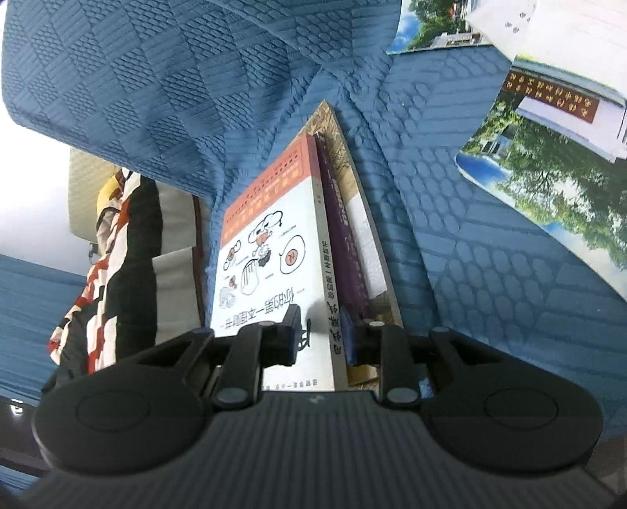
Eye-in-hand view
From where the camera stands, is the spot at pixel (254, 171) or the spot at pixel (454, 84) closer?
The spot at pixel (454, 84)
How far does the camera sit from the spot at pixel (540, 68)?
About 11 centimetres
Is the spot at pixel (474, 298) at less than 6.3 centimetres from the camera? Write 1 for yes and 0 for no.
0
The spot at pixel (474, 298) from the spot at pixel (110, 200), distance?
About 171 centimetres
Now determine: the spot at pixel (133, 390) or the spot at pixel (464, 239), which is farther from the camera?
The spot at pixel (464, 239)
